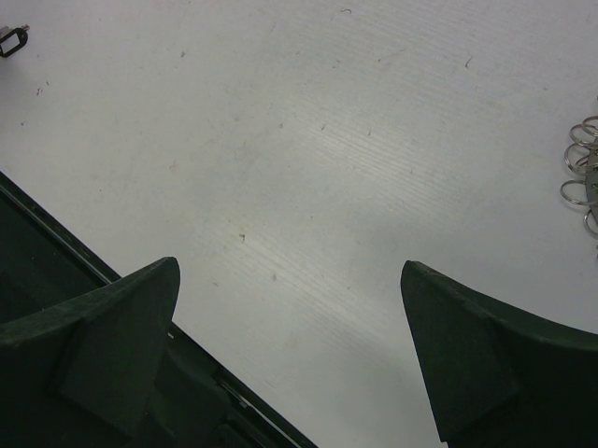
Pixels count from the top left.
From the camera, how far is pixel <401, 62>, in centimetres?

Around 28.6 cm.

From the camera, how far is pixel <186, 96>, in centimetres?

Around 35.2 cm.

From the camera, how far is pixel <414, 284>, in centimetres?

Around 13.3 cm.

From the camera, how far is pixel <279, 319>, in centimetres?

Around 30.8 cm.

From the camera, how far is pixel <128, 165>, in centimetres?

Around 37.1 cm.

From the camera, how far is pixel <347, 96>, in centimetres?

Around 29.9 cm.

